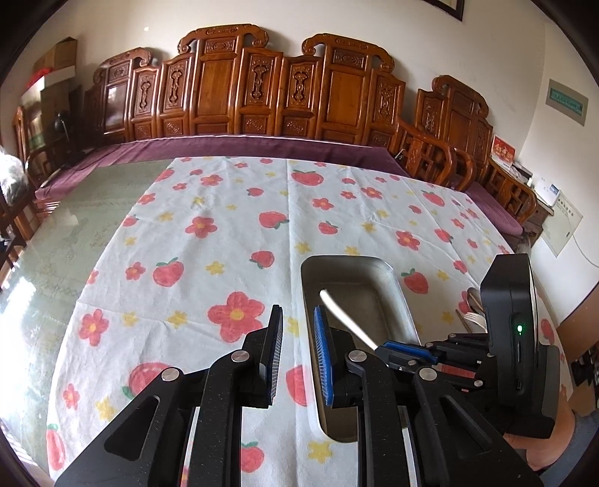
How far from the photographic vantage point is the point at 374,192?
53.7cm

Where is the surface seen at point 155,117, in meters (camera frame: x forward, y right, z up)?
(0.972, -0.835, 0.802)

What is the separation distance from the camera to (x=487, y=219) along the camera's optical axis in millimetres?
584

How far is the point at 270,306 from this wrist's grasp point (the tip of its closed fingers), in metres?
0.160

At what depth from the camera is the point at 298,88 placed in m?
0.986

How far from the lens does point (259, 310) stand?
10.91 inches

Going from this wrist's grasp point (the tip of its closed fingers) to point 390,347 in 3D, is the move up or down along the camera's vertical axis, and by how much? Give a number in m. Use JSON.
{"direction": "down", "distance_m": 0.054}

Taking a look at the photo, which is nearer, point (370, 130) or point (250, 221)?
point (250, 221)

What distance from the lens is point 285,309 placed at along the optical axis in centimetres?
28.4

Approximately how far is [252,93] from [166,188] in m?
0.881

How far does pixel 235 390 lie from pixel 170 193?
1.599ft

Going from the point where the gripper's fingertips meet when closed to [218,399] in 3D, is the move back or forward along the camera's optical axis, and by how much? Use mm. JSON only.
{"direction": "back", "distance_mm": 75}

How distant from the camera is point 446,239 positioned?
0.443 meters

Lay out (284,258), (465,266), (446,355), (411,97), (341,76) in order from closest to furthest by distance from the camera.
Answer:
(446,355), (284,258), (465,266), (341,76), (411,97)

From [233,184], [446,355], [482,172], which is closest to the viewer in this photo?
[446,355]

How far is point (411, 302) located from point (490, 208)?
3.471 ft

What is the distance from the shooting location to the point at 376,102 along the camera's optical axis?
3.367ft

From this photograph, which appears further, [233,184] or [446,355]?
[233,184]

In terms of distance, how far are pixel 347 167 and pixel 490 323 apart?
0.618 meters

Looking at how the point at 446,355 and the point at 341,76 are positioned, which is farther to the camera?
the point at 341,76

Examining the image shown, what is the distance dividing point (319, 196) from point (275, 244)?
0.586 feet

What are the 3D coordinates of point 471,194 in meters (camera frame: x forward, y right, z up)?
(0.935, 0.909, 0.316)

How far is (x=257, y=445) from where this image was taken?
0.164 meters

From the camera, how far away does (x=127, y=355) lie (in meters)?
0.199

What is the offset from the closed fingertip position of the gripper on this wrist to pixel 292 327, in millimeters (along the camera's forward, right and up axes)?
(136, -8, -52)

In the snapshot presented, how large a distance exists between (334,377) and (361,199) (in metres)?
0.480

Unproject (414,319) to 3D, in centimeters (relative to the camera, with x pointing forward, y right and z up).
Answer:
(29.2, 16.6, -9.2)
